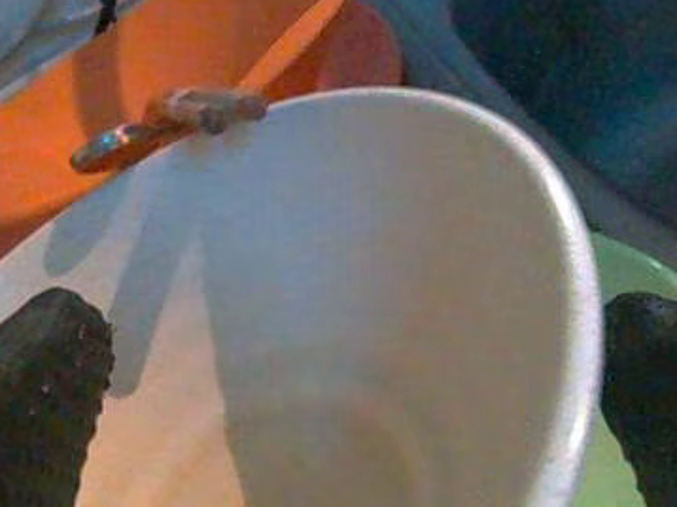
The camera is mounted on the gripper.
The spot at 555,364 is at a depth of 8.8 cm.
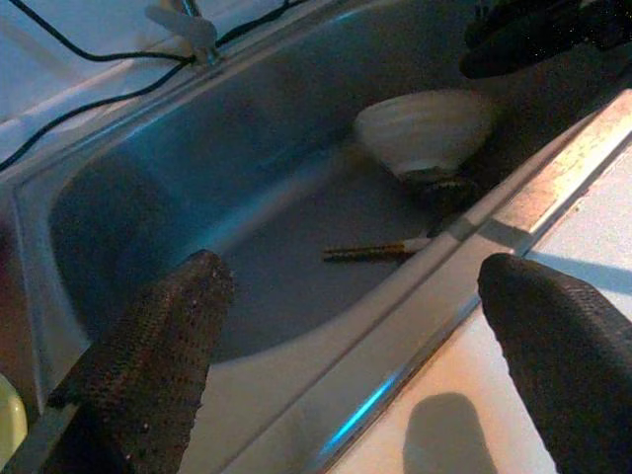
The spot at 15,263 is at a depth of 26.7 cm.
